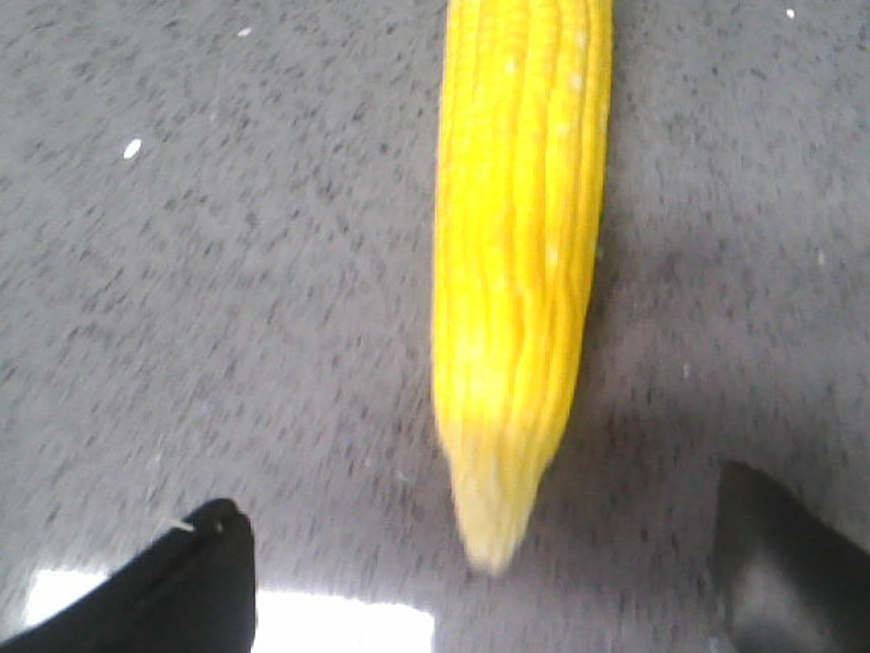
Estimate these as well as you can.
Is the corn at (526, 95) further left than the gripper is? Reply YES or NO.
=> NO
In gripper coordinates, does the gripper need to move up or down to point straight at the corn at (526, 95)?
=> up
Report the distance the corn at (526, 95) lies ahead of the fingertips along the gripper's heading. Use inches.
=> approximately 4.8 in
